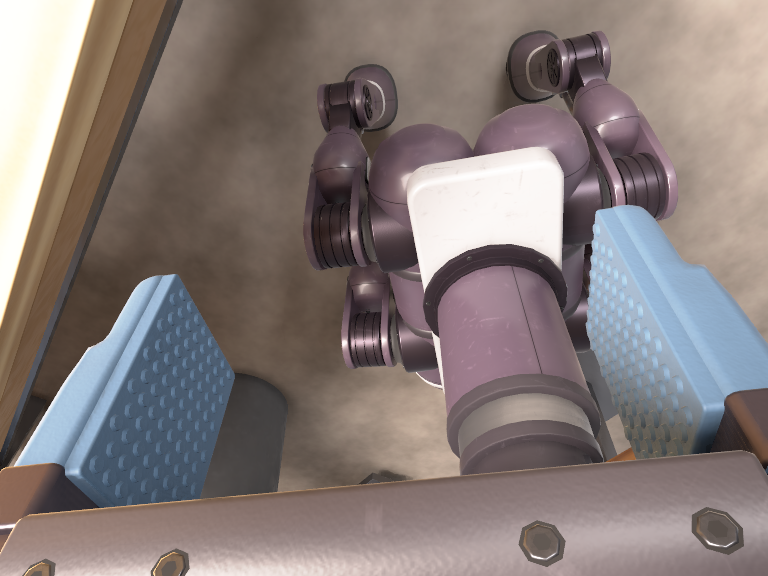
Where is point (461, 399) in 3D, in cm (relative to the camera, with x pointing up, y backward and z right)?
(-11.7, -55.8, 8.1)

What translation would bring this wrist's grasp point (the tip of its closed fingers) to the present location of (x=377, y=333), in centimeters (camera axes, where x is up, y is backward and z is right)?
(-7.2, -75.3, -1.2)

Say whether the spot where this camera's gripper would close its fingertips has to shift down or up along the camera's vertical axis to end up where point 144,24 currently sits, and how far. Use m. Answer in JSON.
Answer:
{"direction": "up", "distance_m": 0.176}

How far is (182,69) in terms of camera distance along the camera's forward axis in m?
1.12

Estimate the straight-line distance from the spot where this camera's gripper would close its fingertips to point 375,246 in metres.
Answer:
0.60

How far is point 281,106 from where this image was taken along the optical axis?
1.18 metres

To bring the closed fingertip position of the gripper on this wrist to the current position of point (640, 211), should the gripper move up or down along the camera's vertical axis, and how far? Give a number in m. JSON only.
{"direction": "up", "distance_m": 0.019}

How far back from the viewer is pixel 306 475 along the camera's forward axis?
216.4 centimetres

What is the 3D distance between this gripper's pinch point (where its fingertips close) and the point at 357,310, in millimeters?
836

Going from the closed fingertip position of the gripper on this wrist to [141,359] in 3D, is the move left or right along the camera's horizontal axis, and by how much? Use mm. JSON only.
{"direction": "left", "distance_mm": 50}

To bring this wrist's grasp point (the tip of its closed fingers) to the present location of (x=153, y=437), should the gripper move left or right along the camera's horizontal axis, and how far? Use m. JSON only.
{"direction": "left", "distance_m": 0.048}

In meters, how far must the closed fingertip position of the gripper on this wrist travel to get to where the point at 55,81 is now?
0.24

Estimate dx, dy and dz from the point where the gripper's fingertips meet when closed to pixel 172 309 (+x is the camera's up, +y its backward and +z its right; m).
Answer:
(-0.001, 0.010, -0.050)

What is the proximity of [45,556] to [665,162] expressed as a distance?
30.37 inches

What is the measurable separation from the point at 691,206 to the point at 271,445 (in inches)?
53.26

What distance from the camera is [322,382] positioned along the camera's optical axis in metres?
1.78

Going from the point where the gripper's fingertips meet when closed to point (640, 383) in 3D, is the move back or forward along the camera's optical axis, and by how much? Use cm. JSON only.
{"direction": "back", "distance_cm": 3.3}

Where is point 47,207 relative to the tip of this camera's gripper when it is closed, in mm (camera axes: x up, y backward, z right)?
(56, -212, -219)

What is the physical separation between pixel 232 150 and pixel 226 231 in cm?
23.6

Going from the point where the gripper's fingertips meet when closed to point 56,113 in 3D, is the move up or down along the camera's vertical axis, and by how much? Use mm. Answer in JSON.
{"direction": "up", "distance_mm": 96}
